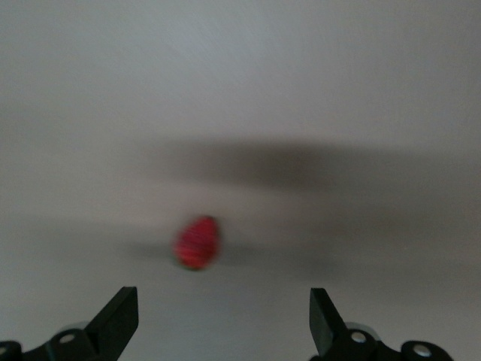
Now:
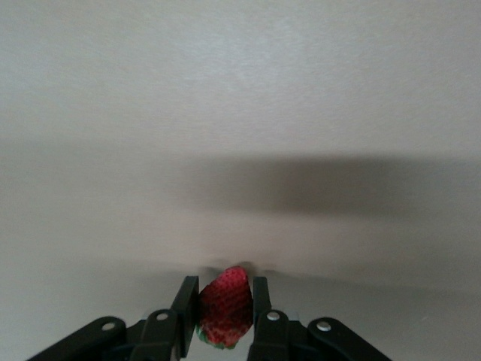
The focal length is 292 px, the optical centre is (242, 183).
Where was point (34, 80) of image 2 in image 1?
[31, 52]
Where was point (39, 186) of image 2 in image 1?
[32, 146]
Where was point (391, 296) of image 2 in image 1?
[313, 238]
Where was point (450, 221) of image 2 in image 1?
[354, 185]
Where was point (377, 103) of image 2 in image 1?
[311, 99]
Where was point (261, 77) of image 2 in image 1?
[230, 72]
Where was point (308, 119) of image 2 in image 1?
[262, 107]
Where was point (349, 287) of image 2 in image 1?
[285, 231]
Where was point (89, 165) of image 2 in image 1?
[81, 131]
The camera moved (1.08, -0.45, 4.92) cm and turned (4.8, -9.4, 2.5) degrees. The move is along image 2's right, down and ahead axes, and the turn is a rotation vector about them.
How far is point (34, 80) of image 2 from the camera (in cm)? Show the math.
Same point in image 1: (31, 52)
Lens distortion: small
With the camera's turn undone = (31, 52) rotated by (-4.8, 9.4, -2.5) degrees = (97, 98)
Shift in x = 97 - 34 = 63 px
Pixels from centre = 97 - 242 = -145 px
Depth = (focal length * move right - pixels from centre * move ahead) / shift = (292 * 1.08 - (-145) * 4.92) / 63 = (315.36 - (-713.4)) / 63 = 1028.76 / 63 = 16.3 cm
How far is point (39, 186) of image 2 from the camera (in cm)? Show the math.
Same point in image 1: (32, 146)
Lens distortion: small
With the camera's turn undone = (32, 146) rotated by (-4.8, 9.4, -2.5) degrees = (98, 180)
Shift in x = 98 - 39 = 59 px
Pixels from centre = 98 - 242 = -144 px
Depth = (focal length * move right - pixels from centre * move ahead) / shift = (292 * 1.08 - (-144) * 4.92) / 59 = (315.36 - (-708.48)) / 59 = 1023.84 / 59 = 17.4 cm
